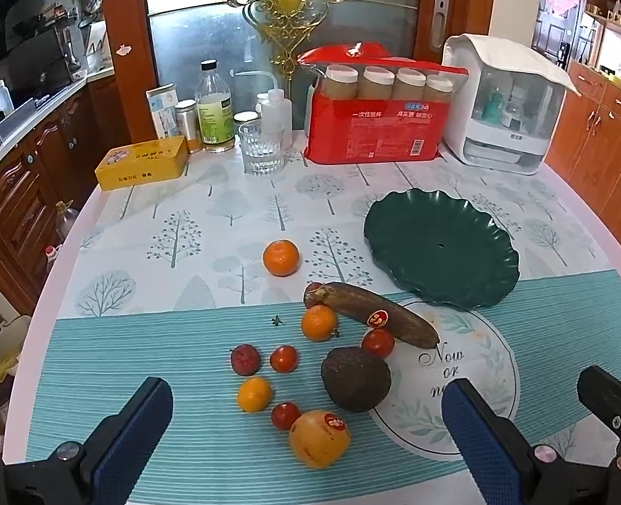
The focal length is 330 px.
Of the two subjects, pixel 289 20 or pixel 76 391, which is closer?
pixel 76 391

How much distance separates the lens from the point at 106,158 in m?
0.59

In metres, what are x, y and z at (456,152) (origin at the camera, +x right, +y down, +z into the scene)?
(0.326, -0.229, 0.674)

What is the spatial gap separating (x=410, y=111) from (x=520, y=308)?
393 millimetres

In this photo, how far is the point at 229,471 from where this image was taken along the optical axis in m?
0.25

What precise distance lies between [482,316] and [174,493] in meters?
0.41

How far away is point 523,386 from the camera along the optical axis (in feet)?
1.03

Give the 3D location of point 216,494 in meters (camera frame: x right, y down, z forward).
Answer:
(-0.086, 0.217, 0.235)

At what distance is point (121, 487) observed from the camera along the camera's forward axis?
62mm

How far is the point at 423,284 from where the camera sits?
405 mm

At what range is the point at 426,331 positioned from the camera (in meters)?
0.34

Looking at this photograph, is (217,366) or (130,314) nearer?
(217,366)

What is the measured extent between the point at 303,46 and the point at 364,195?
0.39 metres

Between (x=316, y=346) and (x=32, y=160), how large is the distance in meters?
1.61

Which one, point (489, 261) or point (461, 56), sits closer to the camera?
point (489, 261)

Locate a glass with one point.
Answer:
(260, 146)

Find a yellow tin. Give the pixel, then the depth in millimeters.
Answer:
(141, 163), 568 millimeters

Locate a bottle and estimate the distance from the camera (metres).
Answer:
(214, 109), 0.600 metres

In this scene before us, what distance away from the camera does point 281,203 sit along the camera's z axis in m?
0.54

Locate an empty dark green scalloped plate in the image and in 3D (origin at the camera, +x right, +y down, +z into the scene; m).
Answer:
[440,252], at (0.189, -0.003, 0.460)

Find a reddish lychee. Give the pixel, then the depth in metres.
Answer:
(245, 359), 0.315 metres

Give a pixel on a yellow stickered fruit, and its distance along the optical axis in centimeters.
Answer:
(318,439), 23.6 centimeters

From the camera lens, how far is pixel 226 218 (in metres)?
0.51
